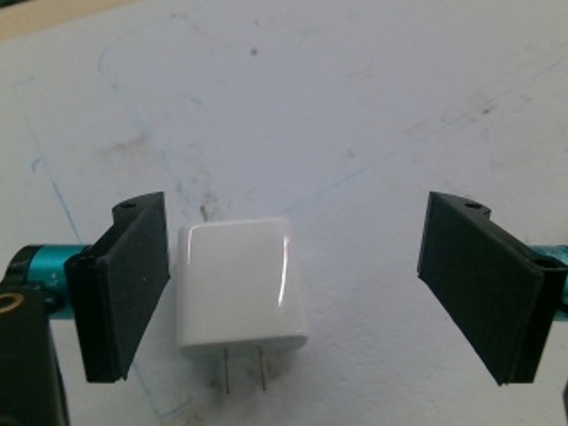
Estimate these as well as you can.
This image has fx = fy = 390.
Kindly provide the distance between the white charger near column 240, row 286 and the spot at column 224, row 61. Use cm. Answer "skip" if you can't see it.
16.6 centimeters

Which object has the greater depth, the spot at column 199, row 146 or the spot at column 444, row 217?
the spot at column 199, row 146

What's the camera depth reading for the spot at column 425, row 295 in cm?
17.6 centimeters

